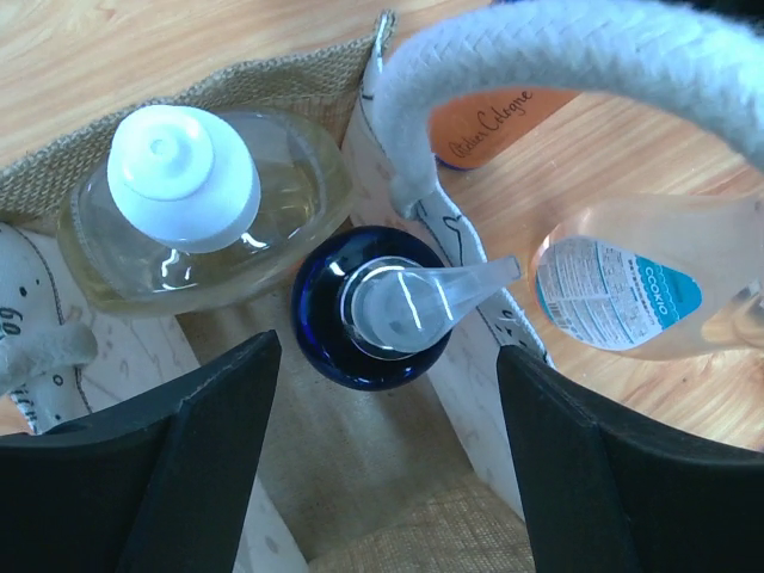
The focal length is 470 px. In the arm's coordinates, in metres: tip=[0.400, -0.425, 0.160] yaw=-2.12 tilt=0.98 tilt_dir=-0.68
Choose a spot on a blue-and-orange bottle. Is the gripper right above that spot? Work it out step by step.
Blue-and-orange bottle: at (376, 313)
Spot straight below the gripper: (387, 348)
Error right in the image ≈ -0.009 m
Error up in the image ≈ 0.010 m
Image right, in the arm's axes = (cos(yaw), sin(yaw)) = (cos(-2.12), sin(-2.12)) = (-0.522, -0.853)
Image up, in the arm's axes = (-sin(yaw), cos(yaw)) = (0.853, -0.522)
Move = error right × image right + error up × image up = -0.009 × (-0.522, -0.853) + 0.010 × (0.853, -0.522) = (0.013, 0.002) m
Target = tip + move = (0.400, -0.425) + (0.013, 0.002) = (0.413, -0.423) m
Distance to move = √(0.013² + 0.002²) = 0.013 m
Lined up (within 0.02 m)? 0.013 < 0.02, so yes
